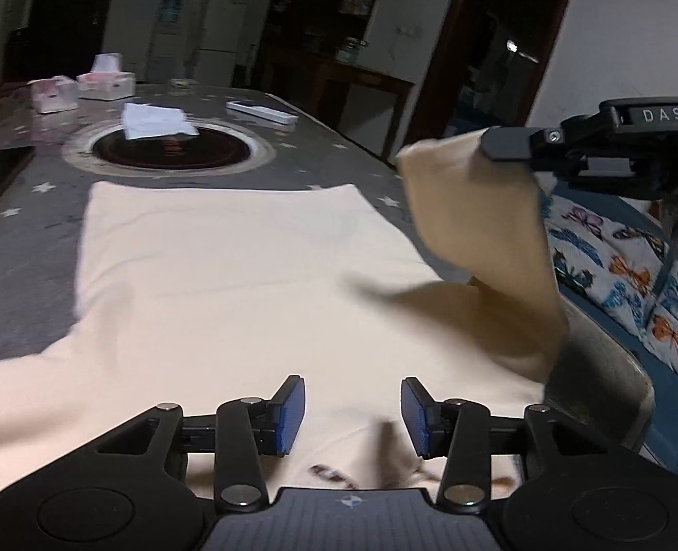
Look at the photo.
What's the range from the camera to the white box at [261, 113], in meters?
0.724 meters
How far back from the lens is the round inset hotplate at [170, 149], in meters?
0.478 meters
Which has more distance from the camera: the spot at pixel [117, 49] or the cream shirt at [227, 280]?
the spot at pixel [117, 49]
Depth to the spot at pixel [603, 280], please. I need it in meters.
1.190 meters
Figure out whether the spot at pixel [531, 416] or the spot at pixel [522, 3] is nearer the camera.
the spot at pixel [531, 416]
